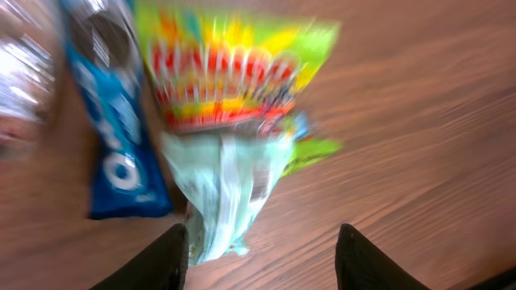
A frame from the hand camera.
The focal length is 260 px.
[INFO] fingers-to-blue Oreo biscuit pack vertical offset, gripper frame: 1.8 in up
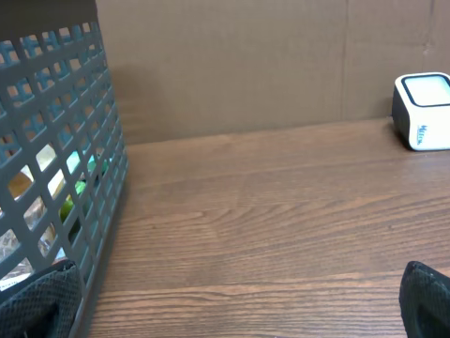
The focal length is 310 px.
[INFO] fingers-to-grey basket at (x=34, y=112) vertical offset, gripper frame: 0.7 in up
